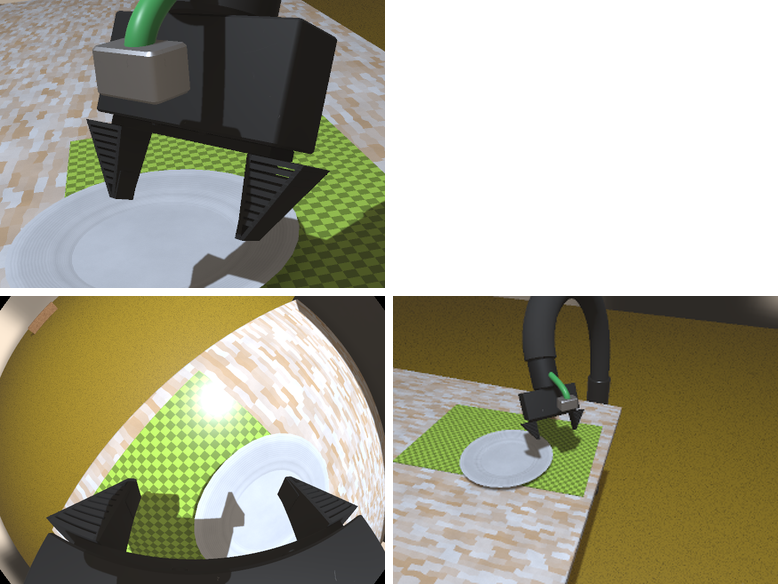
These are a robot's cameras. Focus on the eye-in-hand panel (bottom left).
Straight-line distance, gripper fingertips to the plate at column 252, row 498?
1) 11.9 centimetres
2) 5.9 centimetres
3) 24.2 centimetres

1

